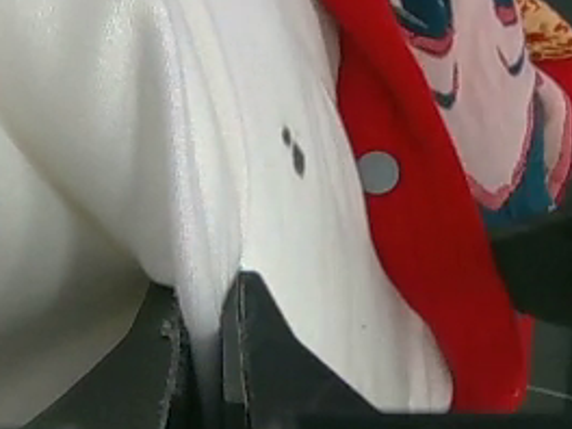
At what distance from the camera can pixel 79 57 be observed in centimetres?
13.1

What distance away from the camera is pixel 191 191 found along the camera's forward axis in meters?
0.132

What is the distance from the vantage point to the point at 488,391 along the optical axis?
11.78 inches

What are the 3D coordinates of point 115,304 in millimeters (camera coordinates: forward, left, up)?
(144, 29, -15)

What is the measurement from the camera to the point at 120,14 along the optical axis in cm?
13.3

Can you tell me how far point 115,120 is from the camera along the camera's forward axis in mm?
133

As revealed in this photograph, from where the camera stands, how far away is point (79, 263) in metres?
0.140

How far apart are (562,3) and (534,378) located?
14.25 inches

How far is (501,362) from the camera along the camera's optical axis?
0.294 meters

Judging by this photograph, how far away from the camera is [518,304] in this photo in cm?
28.2

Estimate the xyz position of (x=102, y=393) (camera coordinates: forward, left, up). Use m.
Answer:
(0.086, 0.019, -0.018)

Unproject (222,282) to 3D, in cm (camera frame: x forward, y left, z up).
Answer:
(13.0, 1.0, -1.0)

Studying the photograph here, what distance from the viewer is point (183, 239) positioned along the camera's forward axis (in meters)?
0.131
